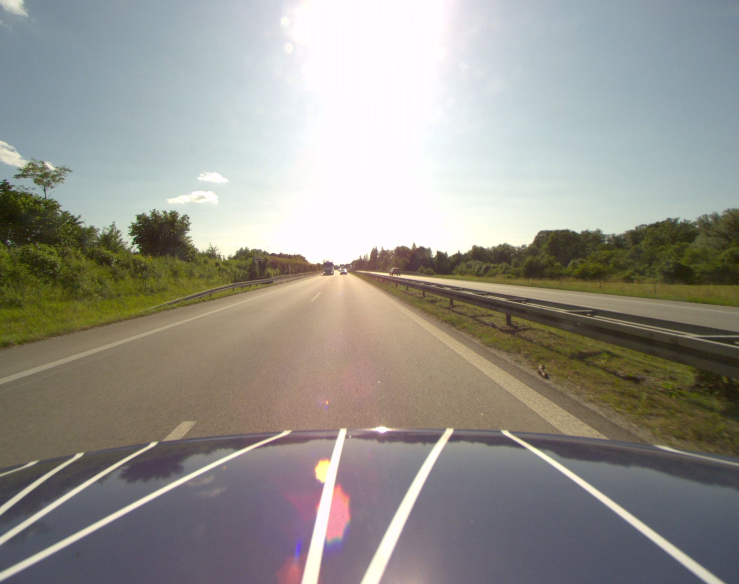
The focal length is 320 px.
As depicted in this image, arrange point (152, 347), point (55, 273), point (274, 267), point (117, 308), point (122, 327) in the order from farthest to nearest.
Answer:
point (274, 267) > point (117, 308) > point (55, 273) > point (122, 327) > point (152, 347)

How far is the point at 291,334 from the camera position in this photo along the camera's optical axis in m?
8.08

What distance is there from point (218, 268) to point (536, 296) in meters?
28.6

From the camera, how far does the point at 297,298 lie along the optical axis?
1816cm

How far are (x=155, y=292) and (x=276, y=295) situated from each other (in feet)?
23.5

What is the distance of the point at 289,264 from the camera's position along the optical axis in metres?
53.3

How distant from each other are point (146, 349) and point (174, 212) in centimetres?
2507

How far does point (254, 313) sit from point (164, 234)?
18565mm

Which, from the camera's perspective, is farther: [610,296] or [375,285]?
[375,285]

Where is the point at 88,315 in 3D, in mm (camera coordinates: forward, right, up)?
(11970, -11564, -981)

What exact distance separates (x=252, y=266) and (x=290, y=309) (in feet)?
85.6

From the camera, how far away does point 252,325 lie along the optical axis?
9737 millimetres

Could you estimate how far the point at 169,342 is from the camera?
24.8ft

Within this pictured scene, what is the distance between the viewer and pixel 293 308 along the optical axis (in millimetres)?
13401

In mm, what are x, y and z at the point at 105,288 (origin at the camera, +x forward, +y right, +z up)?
(14296, -12977, 147)

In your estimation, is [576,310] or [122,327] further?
[576,310]

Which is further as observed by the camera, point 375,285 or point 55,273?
point 375,285

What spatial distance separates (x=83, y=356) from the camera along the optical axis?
6.33m

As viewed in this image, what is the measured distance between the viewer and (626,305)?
14349 millimetres

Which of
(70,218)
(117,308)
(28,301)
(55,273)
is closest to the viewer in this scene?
(28,301)

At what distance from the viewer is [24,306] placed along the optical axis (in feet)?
33.6

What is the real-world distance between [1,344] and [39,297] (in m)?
6.03

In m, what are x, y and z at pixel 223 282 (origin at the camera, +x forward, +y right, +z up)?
(28.88, -14.08, 0.89)
